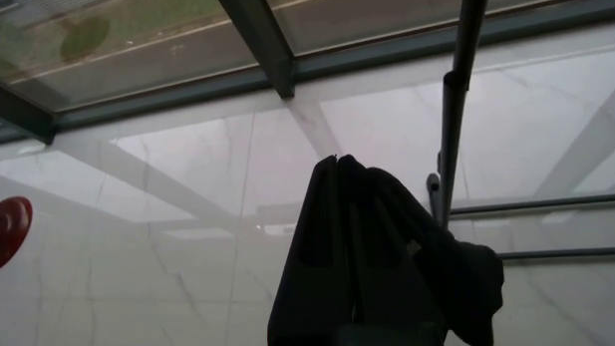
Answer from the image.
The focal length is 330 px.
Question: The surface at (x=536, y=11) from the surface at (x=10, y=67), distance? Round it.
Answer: 1.91 metres

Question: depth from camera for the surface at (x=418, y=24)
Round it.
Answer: 1.15 metres

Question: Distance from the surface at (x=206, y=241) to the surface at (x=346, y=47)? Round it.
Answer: 0.89 metres

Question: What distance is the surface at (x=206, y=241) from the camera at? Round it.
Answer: 1.19 metres

